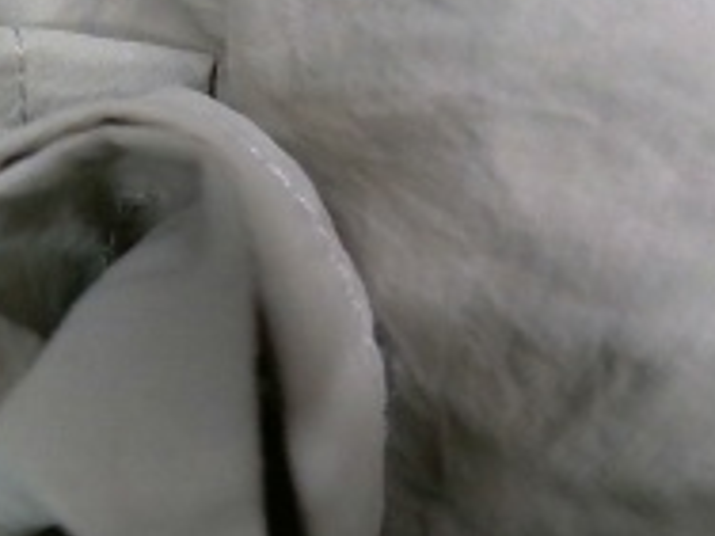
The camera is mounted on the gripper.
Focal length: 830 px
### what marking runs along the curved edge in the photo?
there's a line of pale stitching along it.

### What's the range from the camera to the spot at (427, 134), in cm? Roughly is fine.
7 cm

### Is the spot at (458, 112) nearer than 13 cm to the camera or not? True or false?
true

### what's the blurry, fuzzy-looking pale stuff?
a soft, greyish fur-like surface

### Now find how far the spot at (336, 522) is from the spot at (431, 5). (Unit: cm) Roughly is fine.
4 cm

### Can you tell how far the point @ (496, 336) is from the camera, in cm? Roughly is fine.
7 cm

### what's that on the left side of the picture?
it's a folded piece of greyish fabric with a curved edge.

